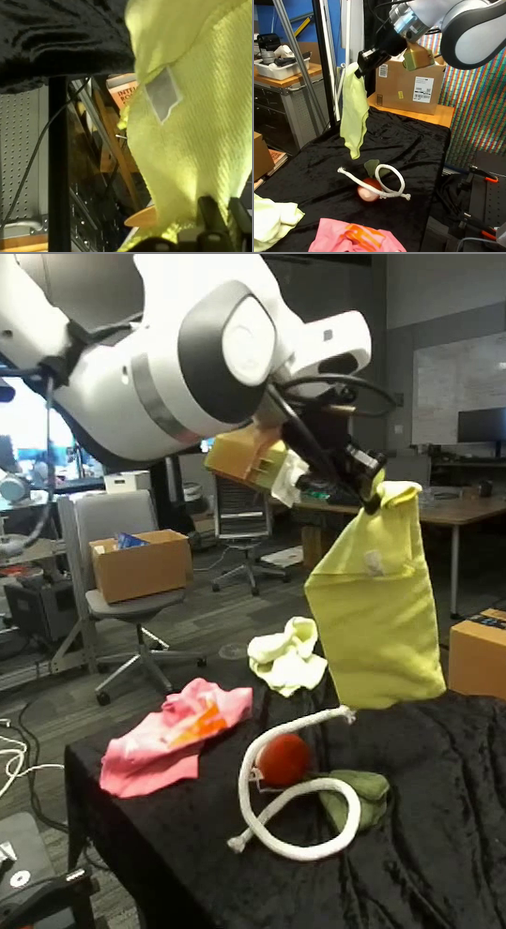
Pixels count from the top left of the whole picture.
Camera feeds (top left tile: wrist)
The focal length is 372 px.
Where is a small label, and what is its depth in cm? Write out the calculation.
Location: (163, 94)
Endpoints: (149, 100), (176, 89)
Size in the image = sqrt((176 - 149)^2 + (100 - 89)^2) = 29 px
True size: about 1.5 cm
Depth = focal length * true size / size in the image = 372 * 1.5 / 29 = 19.2 cm
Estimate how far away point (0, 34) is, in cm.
53.3
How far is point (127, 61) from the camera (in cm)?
59.9
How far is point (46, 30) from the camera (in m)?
0.54
